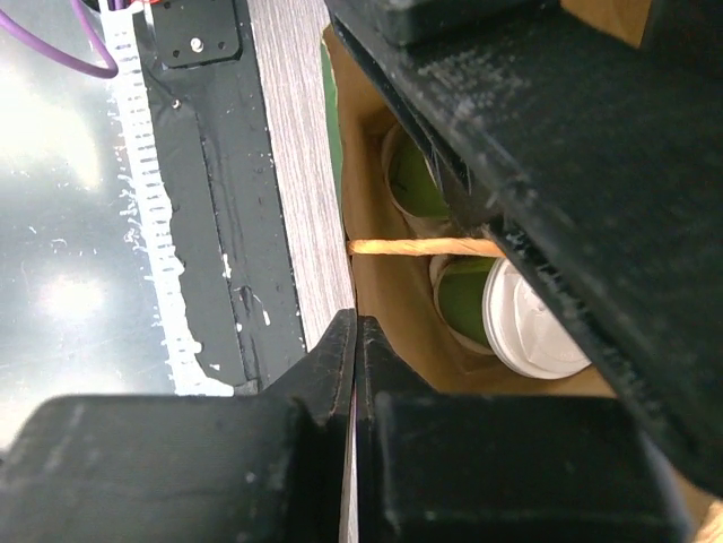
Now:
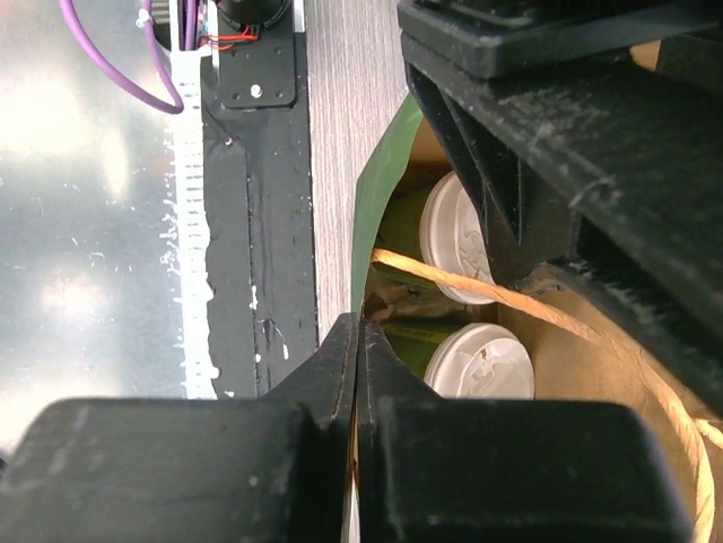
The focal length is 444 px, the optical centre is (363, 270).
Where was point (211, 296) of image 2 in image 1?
[182, 270]
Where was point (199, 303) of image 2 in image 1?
[171, 278]
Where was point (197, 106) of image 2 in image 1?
[137, 70]
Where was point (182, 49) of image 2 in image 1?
[112, 8]
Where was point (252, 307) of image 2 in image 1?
[226, 275]
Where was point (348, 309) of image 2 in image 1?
[324, 266]
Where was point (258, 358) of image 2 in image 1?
[239, 327]
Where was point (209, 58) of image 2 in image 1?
[141, 14]
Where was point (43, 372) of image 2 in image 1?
[24, 367]
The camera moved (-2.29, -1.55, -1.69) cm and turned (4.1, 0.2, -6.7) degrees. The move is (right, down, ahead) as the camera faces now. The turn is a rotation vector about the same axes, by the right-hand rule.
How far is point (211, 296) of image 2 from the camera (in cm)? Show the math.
In image 1: (182, 270)
Lens distortion: small
Without the rotation = (182, 270) rotated by (-4.1, -0.2, 6.7) degrees = (179, 280)
Parallax in x = 179 - 211 = -32 px
Pixels from centre = 179 - 363 = -184 px
Depth = (focal length * move right - pixels from centre * move ahead) / parallax = (444 * (-2.29) - (-184) * (-1.69)) / (-32) = (-1016.76 - 310.96) / (-32) = -1327.72 / (-32) = 41.5 cm
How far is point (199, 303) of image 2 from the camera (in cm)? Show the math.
In image 1: (171, 278)
Lens distortion: small
Without the rotation = (171, 278) rotated by (-4.1, -0.2, 6.7) degrees = (167, 287)
Parallax in x = 167 - 199 = -32 px
Pixels from centre = 167 - 363 = -196 px
Depth = (focal length * move right - pixels from centre * move ahead) / parallax = (444 * (-2.29) - (-196) * (-1.69)) / (-32) = (-1016.76 - 331.24) / (-32) = -1348 / (-32) = 42.1 cm
